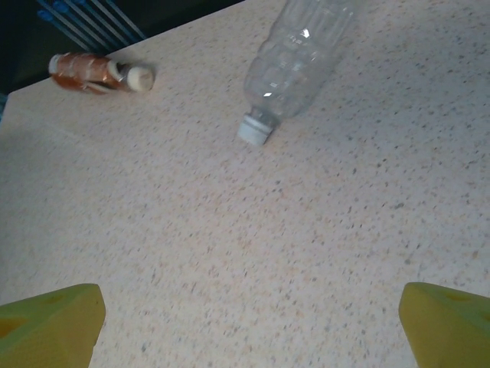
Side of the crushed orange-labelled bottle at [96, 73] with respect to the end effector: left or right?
Left.
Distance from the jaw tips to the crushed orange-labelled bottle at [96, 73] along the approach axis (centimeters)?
~36.9cm.
